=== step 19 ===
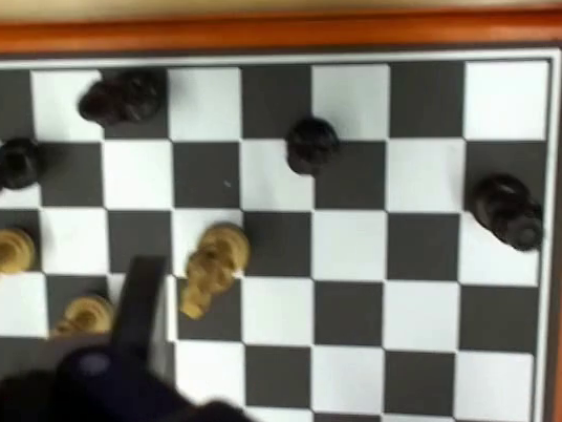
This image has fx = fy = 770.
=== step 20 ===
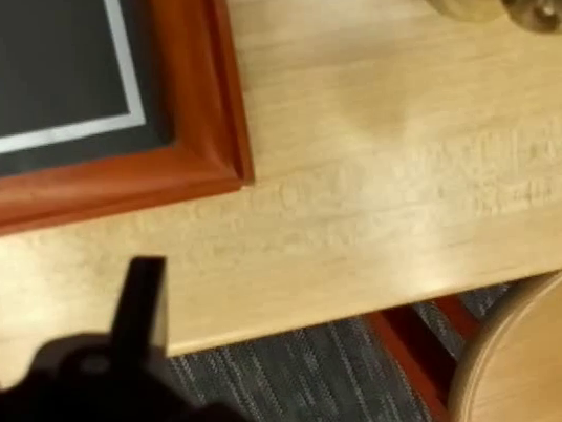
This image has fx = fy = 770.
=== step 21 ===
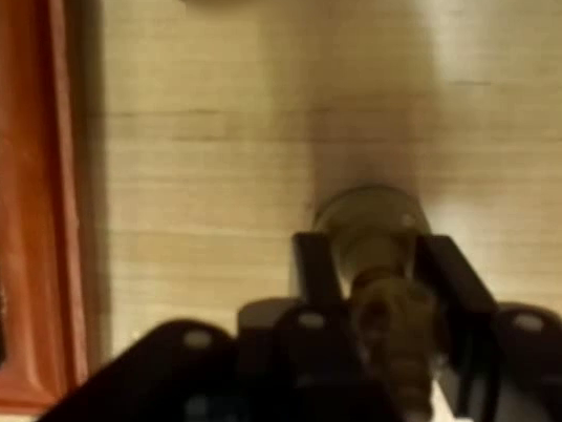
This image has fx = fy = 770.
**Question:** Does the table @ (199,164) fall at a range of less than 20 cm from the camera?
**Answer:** yes

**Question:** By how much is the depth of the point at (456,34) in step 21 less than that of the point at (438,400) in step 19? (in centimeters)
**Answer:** 27.8 cm

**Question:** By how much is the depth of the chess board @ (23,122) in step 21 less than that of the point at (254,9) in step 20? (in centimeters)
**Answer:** 3.7 cm

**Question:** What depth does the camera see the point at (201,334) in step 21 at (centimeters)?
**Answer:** 11.8 cm

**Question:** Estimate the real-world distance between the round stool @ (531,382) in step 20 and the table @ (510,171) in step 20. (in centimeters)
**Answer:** 44.2 cm

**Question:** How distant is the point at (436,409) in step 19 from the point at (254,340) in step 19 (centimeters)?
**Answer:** 11.0 cm

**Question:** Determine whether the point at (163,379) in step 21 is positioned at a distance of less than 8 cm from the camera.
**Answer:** no

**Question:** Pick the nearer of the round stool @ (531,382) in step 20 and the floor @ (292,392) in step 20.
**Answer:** the round stool

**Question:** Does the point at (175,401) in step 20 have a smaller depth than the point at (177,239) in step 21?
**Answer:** yes

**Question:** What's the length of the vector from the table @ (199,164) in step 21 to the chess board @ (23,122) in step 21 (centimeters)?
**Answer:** 3.9 cm

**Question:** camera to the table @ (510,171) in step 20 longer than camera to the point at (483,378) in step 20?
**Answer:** no

